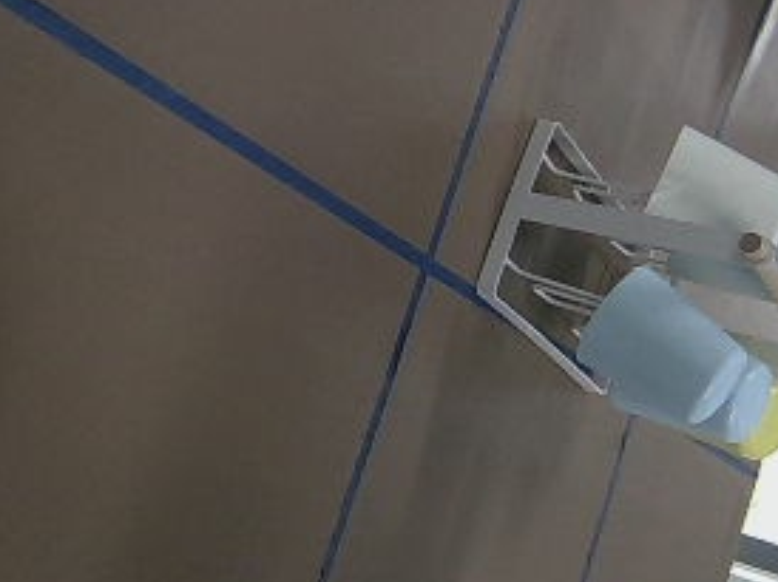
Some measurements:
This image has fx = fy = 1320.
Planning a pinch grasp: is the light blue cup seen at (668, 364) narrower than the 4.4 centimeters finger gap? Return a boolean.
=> false
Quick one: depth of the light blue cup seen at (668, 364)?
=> 81.1 centimeters
